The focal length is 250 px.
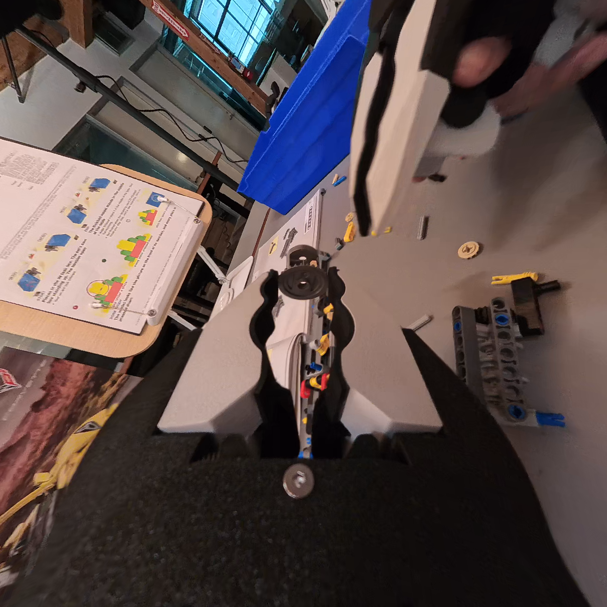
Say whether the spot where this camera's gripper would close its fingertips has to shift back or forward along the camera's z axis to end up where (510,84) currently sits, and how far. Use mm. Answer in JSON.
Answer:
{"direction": "back", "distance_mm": 35}

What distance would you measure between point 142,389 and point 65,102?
5260 mm

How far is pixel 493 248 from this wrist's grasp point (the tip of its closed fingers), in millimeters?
124

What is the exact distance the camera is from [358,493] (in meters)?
0.05

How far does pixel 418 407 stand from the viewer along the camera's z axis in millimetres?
68

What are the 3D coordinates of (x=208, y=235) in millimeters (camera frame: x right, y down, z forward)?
(-1493, -1067, 3988)

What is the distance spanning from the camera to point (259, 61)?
15.573ft

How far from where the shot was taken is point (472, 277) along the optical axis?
167mm

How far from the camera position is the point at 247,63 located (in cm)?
484.9

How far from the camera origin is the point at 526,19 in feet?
0.32

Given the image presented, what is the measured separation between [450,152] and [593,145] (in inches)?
3.78

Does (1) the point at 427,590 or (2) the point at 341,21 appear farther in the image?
(2) the point at 341,21

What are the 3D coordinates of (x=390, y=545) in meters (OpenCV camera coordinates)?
(0.014, 0.040, 0.042)

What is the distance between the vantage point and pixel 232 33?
15.839ft

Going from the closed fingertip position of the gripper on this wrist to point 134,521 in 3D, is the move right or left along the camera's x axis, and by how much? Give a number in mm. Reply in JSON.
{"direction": "left", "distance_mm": 29}

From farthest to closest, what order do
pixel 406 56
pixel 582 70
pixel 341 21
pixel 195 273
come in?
pixel 195 273 → pixel 341 21 → pixel 582 70 → pixel 406 56

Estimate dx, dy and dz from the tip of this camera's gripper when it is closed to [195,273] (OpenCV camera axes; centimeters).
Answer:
(-102.1, -26.5, 225.6)

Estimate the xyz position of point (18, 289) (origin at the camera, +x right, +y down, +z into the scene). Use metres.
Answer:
(-0.425, -0.021, 0.380)

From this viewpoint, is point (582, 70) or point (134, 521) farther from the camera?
point (582, 70)

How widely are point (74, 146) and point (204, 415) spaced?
504.5 cm

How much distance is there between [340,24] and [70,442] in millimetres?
713

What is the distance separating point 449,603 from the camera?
0.04 metres

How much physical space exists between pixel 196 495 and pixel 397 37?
0.21 metres

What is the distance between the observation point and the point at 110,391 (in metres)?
0.35

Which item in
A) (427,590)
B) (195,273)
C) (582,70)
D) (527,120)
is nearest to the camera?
(427,590)

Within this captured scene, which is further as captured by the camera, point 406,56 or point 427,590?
point 406,56

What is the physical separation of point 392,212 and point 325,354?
0.485 ft
